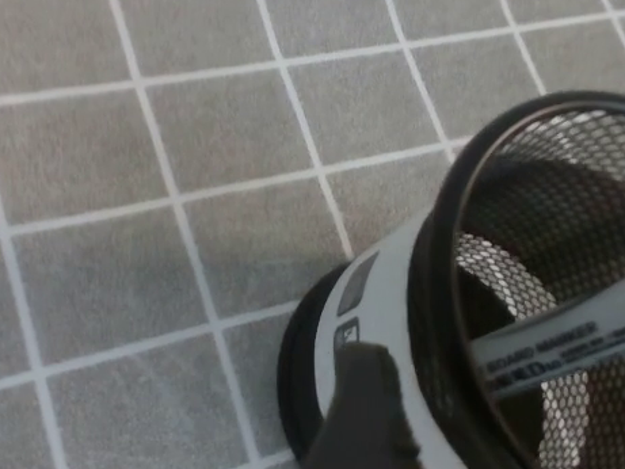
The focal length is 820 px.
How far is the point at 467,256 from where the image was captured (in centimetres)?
23.2

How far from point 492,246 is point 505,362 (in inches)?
1.73

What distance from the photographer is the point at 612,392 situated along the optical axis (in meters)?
0.213

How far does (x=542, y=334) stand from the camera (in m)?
0.188

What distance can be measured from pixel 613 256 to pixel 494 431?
0.087 m

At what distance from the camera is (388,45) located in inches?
11.22

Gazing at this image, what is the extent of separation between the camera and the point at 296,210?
0.824 feet

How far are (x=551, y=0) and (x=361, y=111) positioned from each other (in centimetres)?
10.0

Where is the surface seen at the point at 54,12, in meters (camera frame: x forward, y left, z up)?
(0.246, 0.078, 0.067)

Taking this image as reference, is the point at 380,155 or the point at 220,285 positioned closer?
the point at 220,285

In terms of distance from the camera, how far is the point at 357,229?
25.6 centimetres

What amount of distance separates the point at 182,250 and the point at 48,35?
3.02 inches

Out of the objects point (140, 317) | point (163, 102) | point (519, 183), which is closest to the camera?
point (519, 183)

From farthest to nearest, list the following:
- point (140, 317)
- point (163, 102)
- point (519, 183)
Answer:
point (163, 102) > point (140, 317) > point (519, 183)

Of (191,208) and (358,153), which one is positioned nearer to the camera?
(191,208)

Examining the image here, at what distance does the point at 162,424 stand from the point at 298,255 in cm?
6.4

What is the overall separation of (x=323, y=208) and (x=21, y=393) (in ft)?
0.339

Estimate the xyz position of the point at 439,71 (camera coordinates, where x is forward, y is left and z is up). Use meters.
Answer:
(0.289, -0.044, 0.057)

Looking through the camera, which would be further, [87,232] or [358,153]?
[358,153]

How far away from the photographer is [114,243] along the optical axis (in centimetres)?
22.8

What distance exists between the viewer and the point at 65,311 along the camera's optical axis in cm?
21.8

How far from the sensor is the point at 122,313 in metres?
0.222

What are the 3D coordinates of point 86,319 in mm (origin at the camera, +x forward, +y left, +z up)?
(219, 61, -23)
